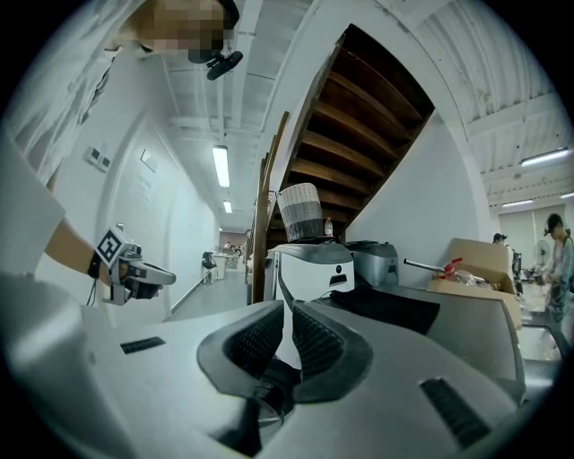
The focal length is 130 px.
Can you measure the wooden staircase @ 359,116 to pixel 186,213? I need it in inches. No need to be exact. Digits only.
110
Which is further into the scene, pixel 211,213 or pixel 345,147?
pixel 211,213
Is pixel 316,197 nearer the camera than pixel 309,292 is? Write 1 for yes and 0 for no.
0
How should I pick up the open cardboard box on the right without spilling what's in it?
Support it from underneath with both hands and keep it level, since its top is open.
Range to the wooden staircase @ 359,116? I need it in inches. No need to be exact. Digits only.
36
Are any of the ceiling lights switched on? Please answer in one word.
Yes
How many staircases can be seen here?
Just one
